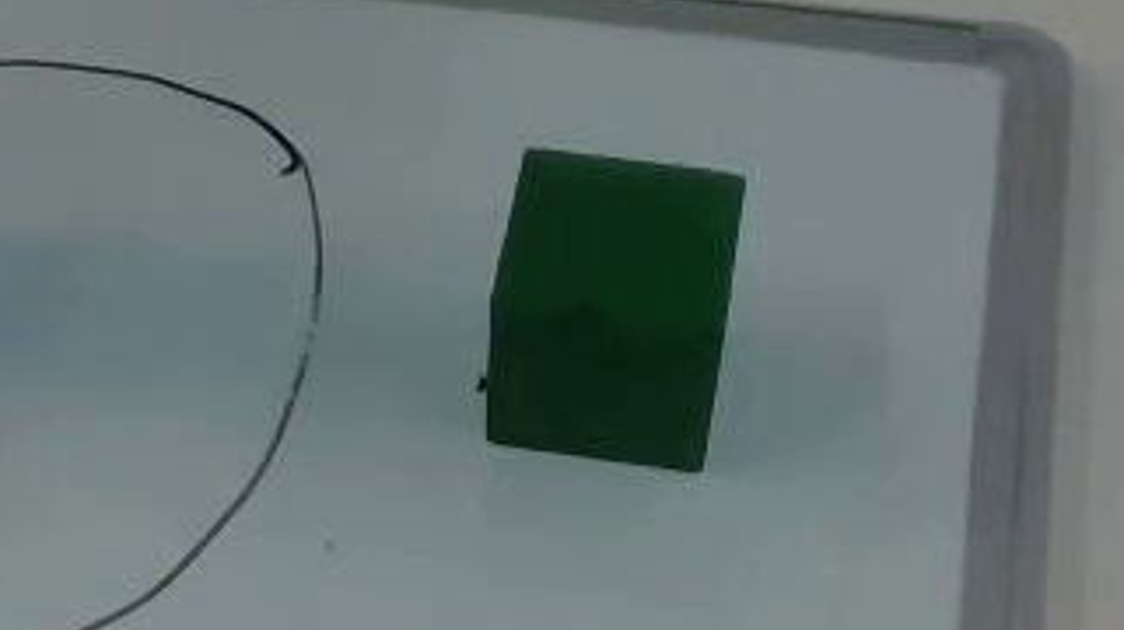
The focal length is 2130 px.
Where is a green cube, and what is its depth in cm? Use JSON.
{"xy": [611, 299], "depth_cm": 44.5}
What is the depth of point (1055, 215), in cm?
52.4
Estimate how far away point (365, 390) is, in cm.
49.9
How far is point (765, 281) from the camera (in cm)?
51.4
